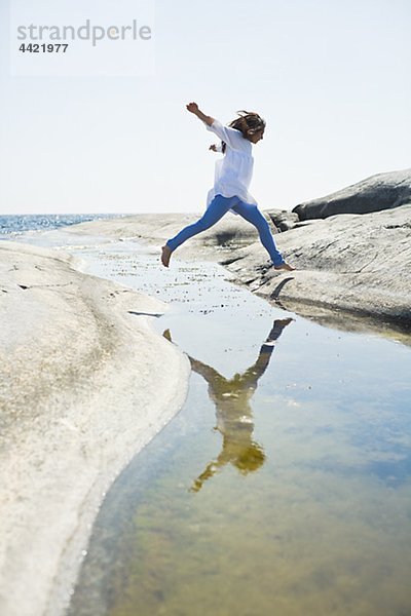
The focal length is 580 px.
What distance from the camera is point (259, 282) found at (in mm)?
8883

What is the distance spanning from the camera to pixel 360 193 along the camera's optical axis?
57.1 ft

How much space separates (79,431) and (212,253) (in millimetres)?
11745

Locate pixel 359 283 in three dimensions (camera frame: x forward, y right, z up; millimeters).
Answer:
(7152, 1891, 297)

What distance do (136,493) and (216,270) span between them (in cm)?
879

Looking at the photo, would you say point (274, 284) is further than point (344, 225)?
No

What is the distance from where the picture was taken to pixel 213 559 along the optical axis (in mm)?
2006

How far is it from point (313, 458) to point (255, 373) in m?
1.49

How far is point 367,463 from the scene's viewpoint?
9.03 ft

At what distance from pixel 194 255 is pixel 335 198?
620 cm

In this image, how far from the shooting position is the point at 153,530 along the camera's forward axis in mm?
2172

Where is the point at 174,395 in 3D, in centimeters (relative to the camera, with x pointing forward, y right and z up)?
(364, -20, -55)

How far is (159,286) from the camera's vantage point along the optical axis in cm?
870

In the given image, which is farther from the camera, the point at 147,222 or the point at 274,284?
the point at 147,222

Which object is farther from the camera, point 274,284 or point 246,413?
point 274,284

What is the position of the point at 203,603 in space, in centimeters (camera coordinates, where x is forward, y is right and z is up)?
(179, 0, -91)

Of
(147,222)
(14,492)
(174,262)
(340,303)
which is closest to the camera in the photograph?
(14,492)

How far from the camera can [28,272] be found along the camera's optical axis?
662 cm

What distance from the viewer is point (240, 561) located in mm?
2002

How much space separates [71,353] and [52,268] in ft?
13.4

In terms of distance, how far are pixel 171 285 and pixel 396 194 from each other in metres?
9.83

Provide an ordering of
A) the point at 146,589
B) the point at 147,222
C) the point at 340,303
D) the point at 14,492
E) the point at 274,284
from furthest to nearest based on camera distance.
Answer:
the point at 147,222, the point at 274,284, the point at 340,303, the point at 14,492, the point at 146,589

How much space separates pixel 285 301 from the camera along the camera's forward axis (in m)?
7.55
